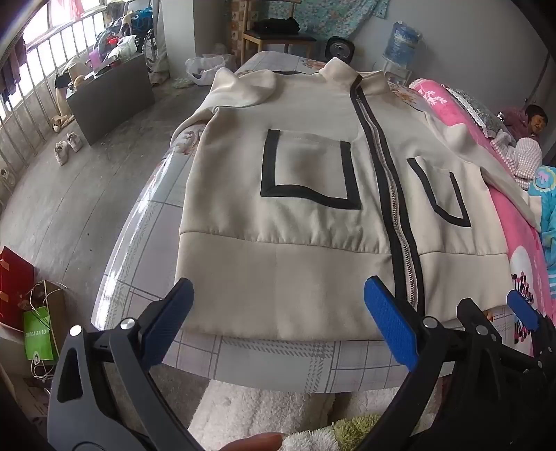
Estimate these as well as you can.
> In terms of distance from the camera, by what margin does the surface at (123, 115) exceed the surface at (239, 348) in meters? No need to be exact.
Approx. 0.83m.
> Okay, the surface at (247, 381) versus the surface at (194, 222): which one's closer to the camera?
The surface at (247, 381).
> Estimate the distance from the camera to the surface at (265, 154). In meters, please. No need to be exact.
Approx. 0.27m.
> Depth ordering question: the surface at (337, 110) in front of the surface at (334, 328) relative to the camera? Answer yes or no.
No.
